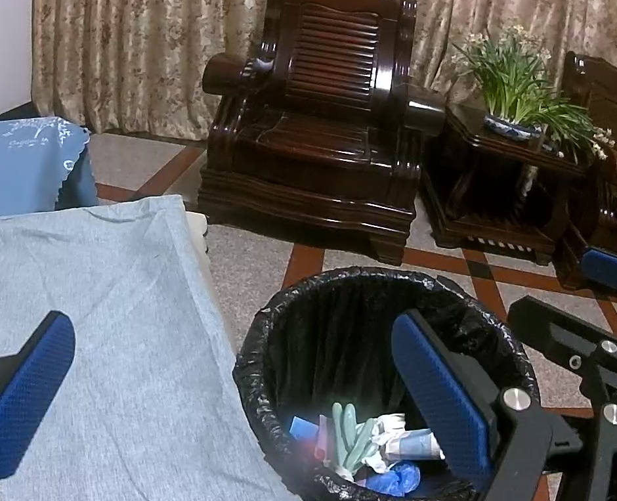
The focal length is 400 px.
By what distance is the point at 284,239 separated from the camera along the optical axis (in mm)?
1525

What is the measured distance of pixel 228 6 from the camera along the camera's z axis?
1.811 m

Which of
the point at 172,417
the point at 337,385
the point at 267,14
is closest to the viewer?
the point at 172,417

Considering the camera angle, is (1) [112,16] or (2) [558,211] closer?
(2) [558,211]

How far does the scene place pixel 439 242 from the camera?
1.679 meters

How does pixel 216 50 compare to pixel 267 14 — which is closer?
pixel 267 14

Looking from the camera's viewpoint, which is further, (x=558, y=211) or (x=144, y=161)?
(x=144, y=161)

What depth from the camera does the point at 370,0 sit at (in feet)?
5.251

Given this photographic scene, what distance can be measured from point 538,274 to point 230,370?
5.538 ft

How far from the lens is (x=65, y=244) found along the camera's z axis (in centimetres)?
48.7

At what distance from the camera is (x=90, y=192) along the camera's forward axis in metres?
1.089

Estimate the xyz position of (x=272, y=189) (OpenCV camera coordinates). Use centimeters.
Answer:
(-12.4, -21.4, 140.6)

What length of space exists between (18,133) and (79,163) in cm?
21.8

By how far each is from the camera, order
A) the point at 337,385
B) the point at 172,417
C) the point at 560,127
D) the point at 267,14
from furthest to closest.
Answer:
the point at 267,14 > the point at 560,127 > the point at 337,385 > the point at 172,417

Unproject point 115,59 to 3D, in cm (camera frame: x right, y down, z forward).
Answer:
(-108.3, -109.8, 194.5)

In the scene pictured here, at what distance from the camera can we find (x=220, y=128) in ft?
4.442

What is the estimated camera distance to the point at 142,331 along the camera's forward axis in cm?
41.0

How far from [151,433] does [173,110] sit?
2.151m

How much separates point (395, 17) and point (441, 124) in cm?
76.3

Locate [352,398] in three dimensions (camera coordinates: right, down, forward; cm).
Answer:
(7.4, 22.8, 59.3)

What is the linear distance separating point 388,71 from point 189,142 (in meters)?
1.179

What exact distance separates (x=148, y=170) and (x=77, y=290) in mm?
1528

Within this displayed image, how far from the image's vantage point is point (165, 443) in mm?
311
